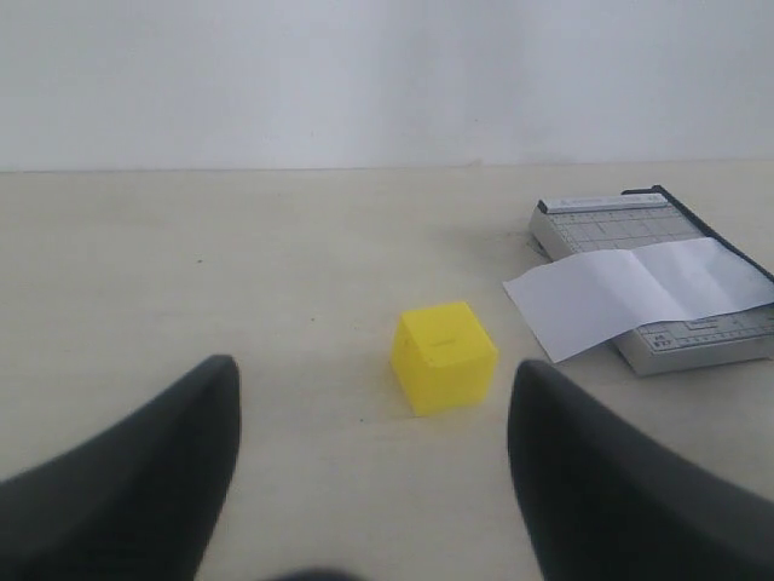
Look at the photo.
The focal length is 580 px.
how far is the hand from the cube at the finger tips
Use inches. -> 12.9 inches.
